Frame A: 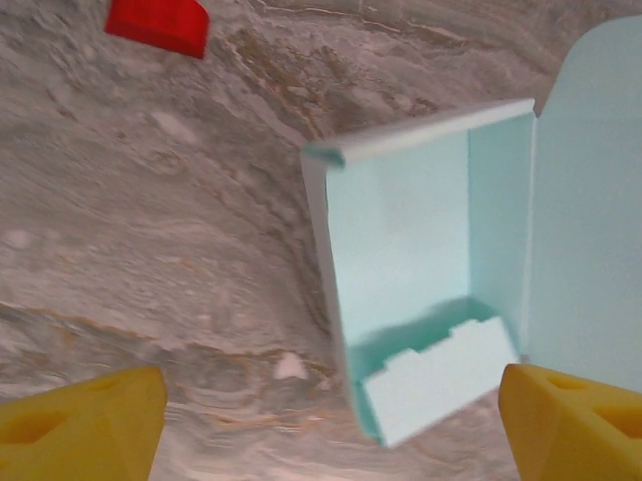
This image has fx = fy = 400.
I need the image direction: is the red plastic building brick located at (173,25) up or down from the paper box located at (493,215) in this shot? up
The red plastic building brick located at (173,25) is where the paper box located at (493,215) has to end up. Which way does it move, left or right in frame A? left
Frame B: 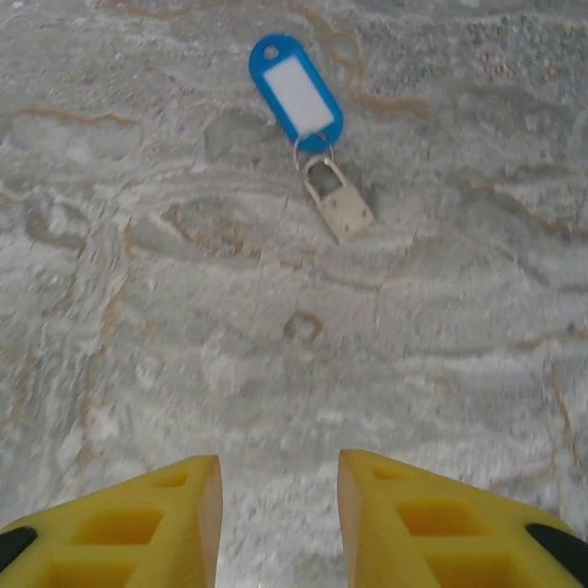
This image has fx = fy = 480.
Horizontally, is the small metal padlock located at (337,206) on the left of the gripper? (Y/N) N
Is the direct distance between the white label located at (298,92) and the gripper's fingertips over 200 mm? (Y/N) N
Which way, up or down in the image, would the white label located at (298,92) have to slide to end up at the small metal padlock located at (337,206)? down
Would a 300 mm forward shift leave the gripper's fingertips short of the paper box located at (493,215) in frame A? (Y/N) N
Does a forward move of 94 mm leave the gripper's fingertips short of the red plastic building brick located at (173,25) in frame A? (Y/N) Y
